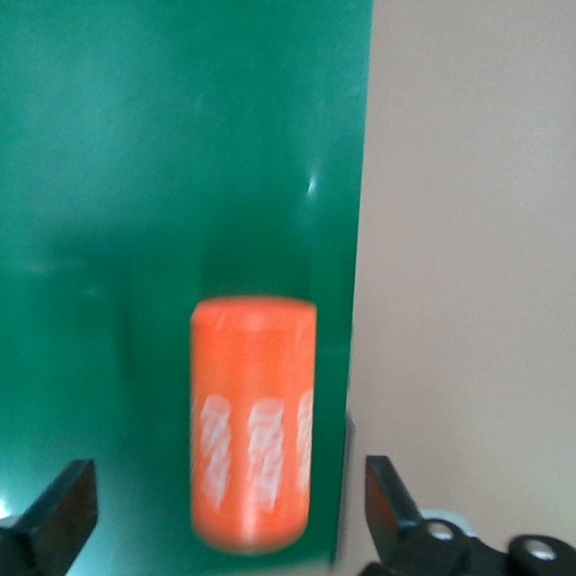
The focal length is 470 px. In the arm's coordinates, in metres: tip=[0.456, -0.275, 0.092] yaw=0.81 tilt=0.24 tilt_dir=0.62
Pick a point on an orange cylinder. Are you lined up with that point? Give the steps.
Orange cylinder: pixel (253, 424)
Spot straight below the gripper: (233, 469)
Error right in the image ~ 0.006 m
Error up in the image ~ 0.018 m
Image right, in the arm's axes = (cos(yaw), sin(yaw)) = (cos(0.81), sin(0.81)) = (0.689, 0.724)
Image up, in the arm's axes = (-sin(yaw), cos(yaw)) = (-0.724, 0.689)
Move = error right * image right + error up * image up = 0.006 * (0.689, 0.724) + 0.018 * (-0.724, 0.689) = (-0.009, 0.017) m
Goal = tip + move = (0.456, -0.275) + (-0.009, 0.017) = (0.447, -0.258) m
Length of the move = sqrt((-0.009)**2 + 0.017**2) = 0.019 m
Lined up (within 0.02 m)? 0.019 < 0.02, so yes
